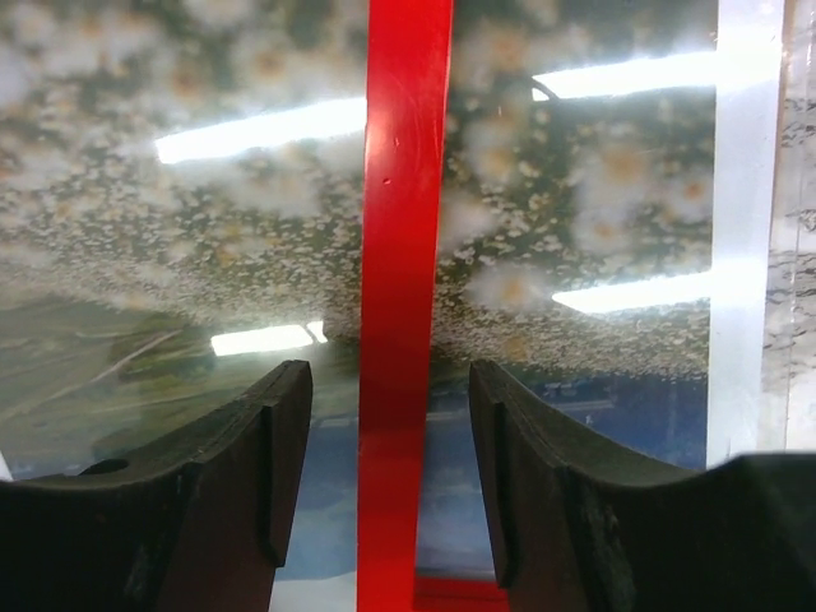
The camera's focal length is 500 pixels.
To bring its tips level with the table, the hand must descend two centimetres.
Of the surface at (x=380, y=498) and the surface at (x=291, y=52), the surface at (x=380, y=498) is higher.
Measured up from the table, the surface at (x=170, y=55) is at zero centimetres.
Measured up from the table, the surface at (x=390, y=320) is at two centimetres.
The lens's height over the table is sixteen centimetres.
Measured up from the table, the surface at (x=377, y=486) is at two centimetres.
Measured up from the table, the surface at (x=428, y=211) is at two centimetres.
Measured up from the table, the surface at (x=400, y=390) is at two centimetres.
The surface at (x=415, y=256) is two centimetres above the table.
